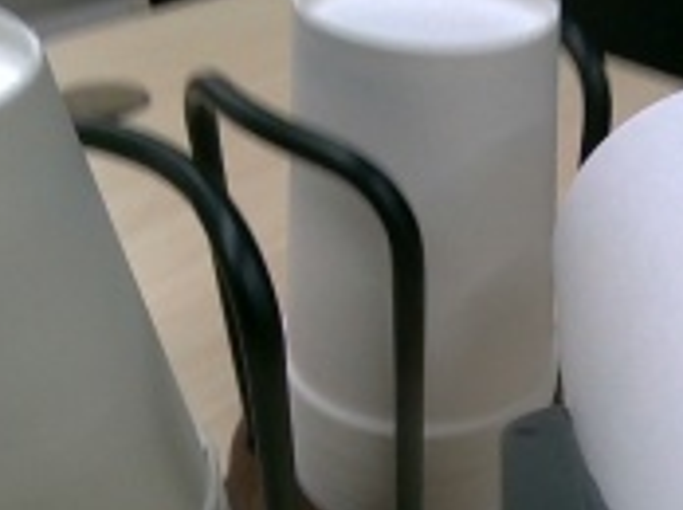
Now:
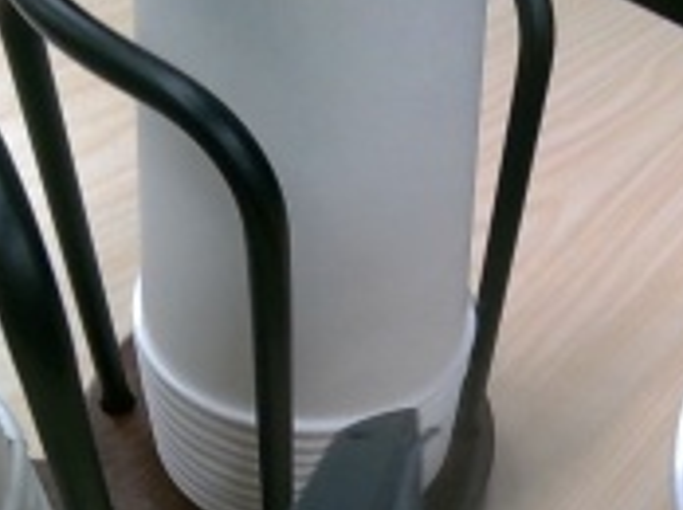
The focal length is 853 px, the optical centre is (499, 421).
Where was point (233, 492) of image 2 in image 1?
[368, 500]
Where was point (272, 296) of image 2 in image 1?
[412, 311]
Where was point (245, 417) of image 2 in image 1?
[384, 428]
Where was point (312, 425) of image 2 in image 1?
[438, 432]
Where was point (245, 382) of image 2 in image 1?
[385, 397]
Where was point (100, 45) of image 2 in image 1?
[283, 129]
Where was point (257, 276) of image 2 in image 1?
[401, 295]
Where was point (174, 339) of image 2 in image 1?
[320, 367]
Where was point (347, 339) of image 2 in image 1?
[463, 353]
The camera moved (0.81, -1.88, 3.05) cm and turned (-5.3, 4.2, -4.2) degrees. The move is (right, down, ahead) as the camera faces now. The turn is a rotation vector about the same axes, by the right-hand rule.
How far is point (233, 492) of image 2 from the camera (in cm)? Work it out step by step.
In image 1: (368, 500)
Lens distortion: small
With the camera's turn undone = (368, 500) rotated by (5.3, -4.2, 4.2) degrees = (301, 409)
Shift in y = 409 − 492 = -83 px
Pixels from centre = 409 − 421 = -12 px
Depth = (focal length × move down − pixels from centre × move ahead) ÷ shift = (853 × (-1.88) − (-12) × 3.05) ÷ (-83) = (-1603.64 − (-36.6)) ÷ (-83) = -1567.04 ÷ (-83) = 18.9 cm
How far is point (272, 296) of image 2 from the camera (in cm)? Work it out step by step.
In image 1: (412, 311)
Lens distortion: small
With the camera's turn undone = (412, 311) rotated by (5.3, -4.2, 4.2) degrees = (358, 219)
Shift in x = 358 − 272 = 86 px
Pixels from centre = 358 − 499 = -141 px
Depth = (focal length × move right − pixels from centre × move ahead) ÷ shift = (853 × 0.81 − (-141) × 3.05) ÷ 86 = (690.93 − (-430.05)) ÷ 86 = 1120.98 ÷ 86 = 13.0 cm
